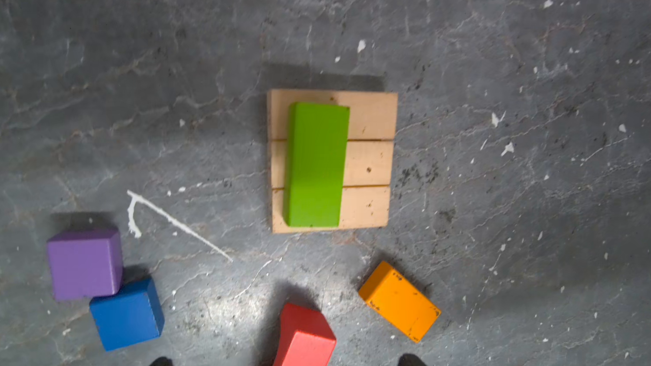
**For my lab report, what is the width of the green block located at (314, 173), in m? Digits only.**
0.031

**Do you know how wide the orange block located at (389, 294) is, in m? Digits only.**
0.028

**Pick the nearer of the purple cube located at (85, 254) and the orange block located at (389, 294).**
purple cube

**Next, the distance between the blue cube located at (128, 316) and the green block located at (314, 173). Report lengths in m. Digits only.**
0.125

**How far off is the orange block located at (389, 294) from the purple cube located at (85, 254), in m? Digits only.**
0.183

